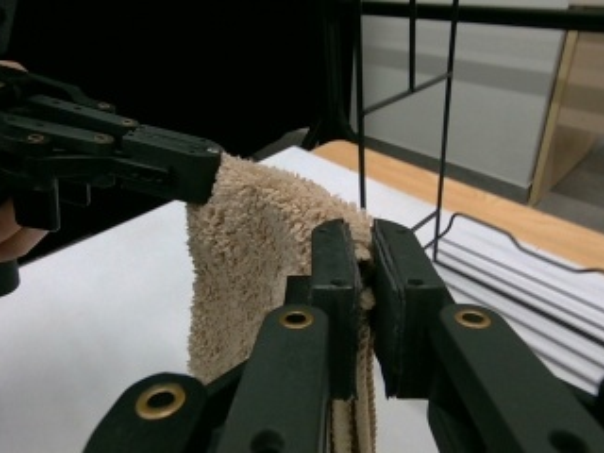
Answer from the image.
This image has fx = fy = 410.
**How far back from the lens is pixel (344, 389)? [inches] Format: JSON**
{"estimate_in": 3.2}

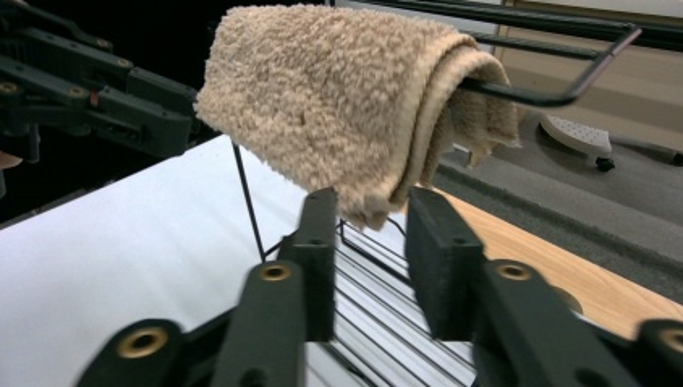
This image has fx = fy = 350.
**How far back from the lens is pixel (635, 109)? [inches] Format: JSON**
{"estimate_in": 42.9}

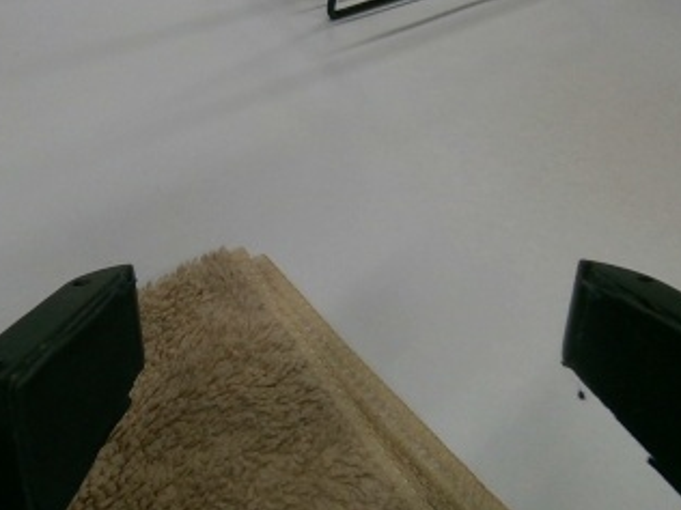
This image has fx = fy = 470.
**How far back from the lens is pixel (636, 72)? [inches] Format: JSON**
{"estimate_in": 11.1}

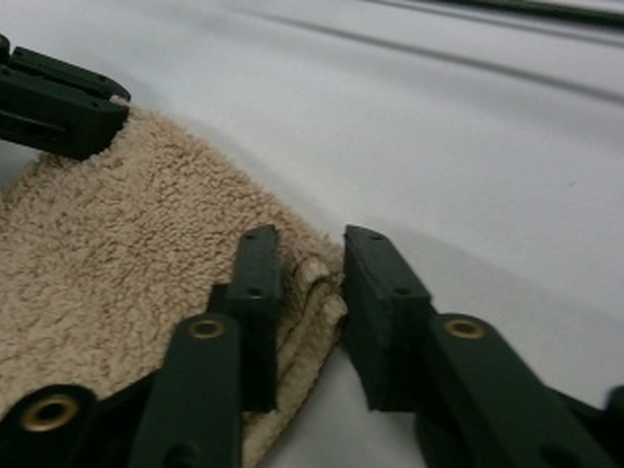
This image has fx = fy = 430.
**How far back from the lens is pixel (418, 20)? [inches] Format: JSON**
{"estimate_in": 6.2}

